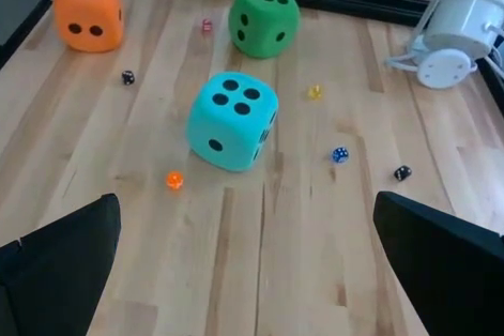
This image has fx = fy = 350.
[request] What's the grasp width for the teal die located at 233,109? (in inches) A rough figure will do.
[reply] 3 in
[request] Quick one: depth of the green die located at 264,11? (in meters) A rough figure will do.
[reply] 0.48 m
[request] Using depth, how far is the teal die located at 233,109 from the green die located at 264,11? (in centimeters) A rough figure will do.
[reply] 20 cm
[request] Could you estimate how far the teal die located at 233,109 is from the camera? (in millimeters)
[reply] 355 mm
